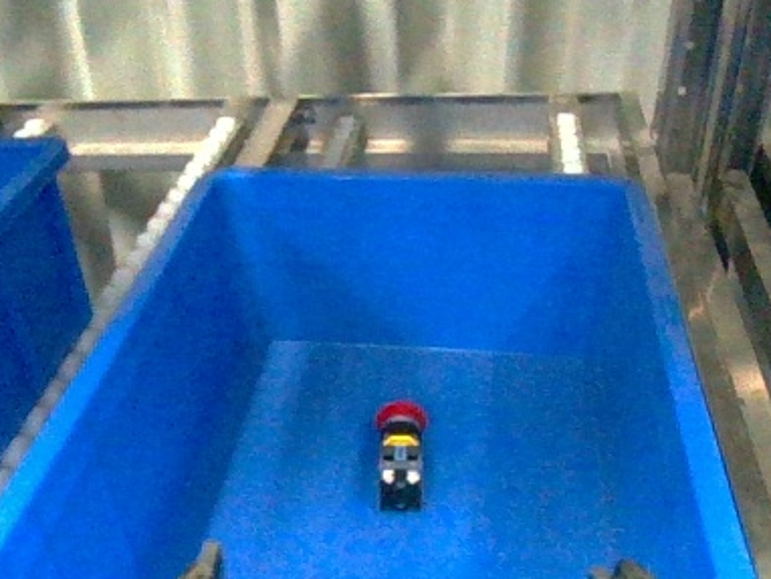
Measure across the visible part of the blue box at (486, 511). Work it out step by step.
Physical size ≈ 32.7 cm
Edges: (38, 442), (748, 552)
Size in pixels = sqrt((748 - 38)^2 + (552 - 442)^2) = 718 px
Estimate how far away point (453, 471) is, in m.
0.599
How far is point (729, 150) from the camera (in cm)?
93.7
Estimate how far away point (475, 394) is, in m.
0.668
